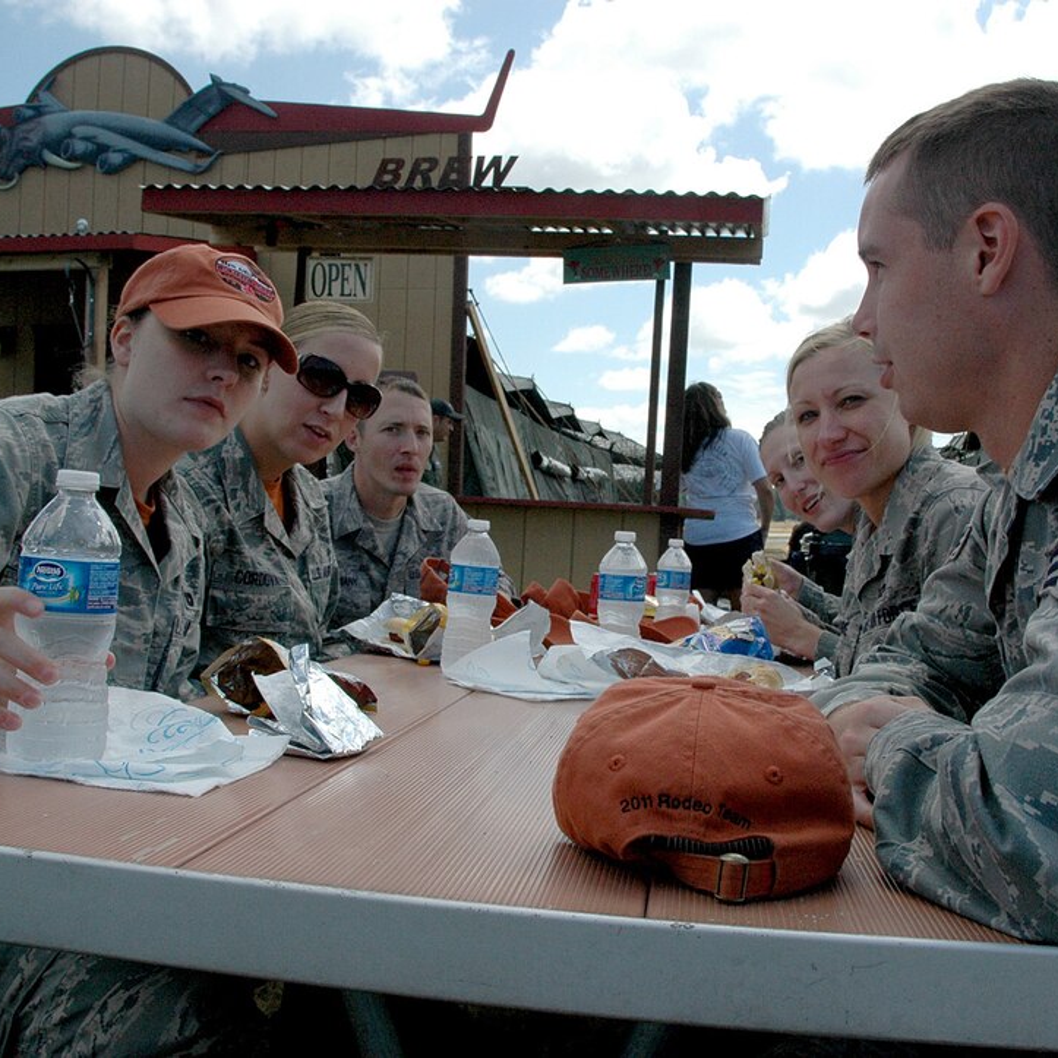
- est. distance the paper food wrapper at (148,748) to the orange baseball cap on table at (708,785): 45 cm
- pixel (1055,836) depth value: 70 cm
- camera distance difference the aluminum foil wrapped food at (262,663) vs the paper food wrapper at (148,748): 17 cm
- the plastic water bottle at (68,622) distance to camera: 94 cm
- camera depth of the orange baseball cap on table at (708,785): 78 cm
